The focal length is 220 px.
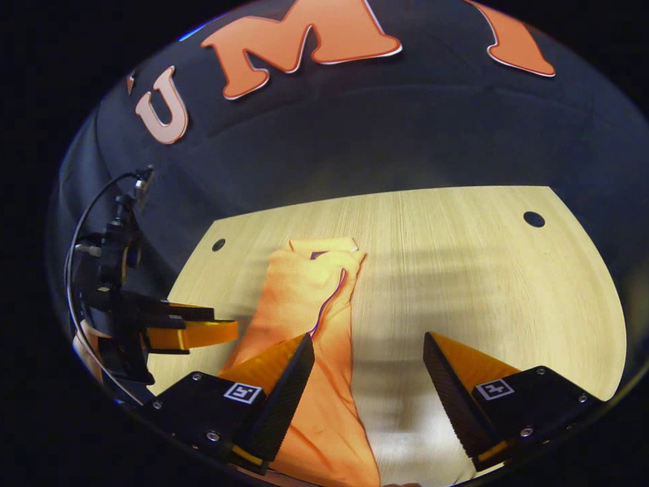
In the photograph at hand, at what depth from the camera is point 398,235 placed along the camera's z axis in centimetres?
41.3

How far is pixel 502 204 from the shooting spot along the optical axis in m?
0.36

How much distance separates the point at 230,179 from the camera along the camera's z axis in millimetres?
565

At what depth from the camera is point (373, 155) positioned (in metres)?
0.43

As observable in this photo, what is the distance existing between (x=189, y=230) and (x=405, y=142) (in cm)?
80.5

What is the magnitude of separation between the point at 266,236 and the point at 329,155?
282 mm

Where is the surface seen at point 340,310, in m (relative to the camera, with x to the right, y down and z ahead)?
(0.022, 0.119, 0.323)

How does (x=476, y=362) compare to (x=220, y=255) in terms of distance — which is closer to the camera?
(x=476, y=362)

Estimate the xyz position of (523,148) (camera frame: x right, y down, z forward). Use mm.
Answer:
(413, -246, 272)

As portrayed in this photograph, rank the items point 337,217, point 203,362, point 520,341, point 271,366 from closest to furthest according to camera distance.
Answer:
point 271,366, point 520,341, point 203,362, point 337,217

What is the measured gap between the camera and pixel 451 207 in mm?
413

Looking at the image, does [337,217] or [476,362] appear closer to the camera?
[476,362]

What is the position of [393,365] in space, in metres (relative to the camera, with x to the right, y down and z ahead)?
(0.083, 0.183, 0.233)

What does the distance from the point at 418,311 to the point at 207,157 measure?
0.65 metres

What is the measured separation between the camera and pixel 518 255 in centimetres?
26.9

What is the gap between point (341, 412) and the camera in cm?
19.9

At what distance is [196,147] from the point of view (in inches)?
18.40

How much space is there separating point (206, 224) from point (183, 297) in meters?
0.38

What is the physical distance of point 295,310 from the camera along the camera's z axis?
1.128 feet

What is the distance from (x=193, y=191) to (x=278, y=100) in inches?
19.03

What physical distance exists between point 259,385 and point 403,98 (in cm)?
46.1

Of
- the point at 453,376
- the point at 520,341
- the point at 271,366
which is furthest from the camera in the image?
the point at 520,341

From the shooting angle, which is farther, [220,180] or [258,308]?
[220,180]
